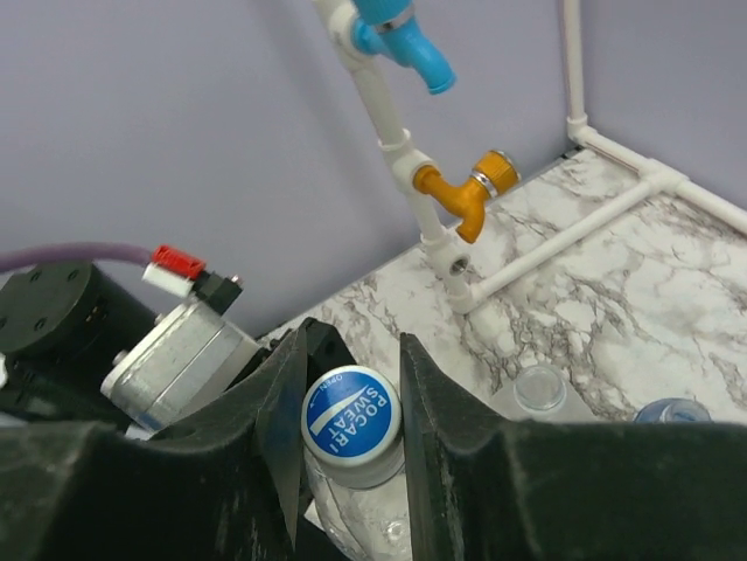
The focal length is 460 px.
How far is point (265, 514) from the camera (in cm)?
7.3
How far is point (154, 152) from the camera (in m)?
0.575
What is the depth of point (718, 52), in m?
0.526
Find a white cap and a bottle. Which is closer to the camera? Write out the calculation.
White cap: pixel (351, 414), depth ≈ 11.9 cm
Bottle: pixel (675, 409), depth ≈ 33.9 cm
Compare the depths: 11.9 < 33.9
Answer: white cap
